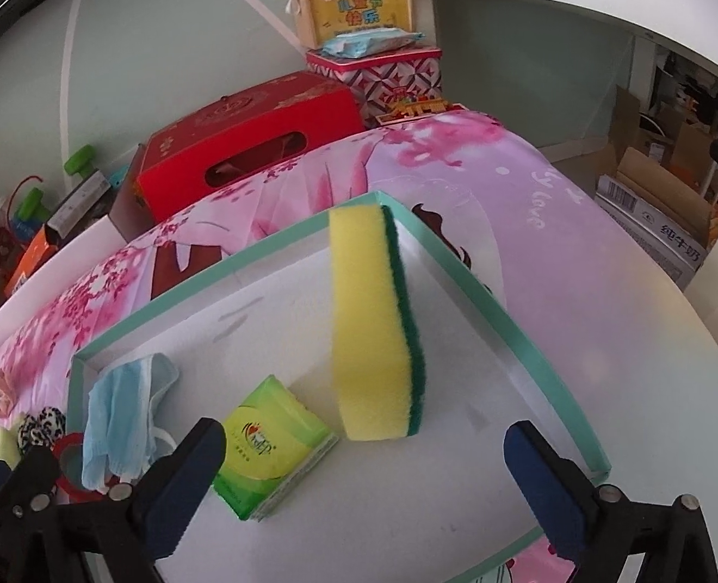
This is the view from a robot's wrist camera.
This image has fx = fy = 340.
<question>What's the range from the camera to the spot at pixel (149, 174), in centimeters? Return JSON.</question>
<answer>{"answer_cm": 37.9}</answer>
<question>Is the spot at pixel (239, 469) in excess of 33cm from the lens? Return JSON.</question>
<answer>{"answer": false}</answer>
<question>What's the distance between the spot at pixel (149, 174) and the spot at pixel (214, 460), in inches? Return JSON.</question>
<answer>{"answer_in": 17.2}</answer>
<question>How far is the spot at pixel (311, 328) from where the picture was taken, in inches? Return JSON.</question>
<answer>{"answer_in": 8.3}</answer>
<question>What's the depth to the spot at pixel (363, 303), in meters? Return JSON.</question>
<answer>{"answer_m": 0.126}</answer>
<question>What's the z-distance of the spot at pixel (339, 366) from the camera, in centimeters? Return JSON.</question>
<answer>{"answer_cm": 11.0}</answer>
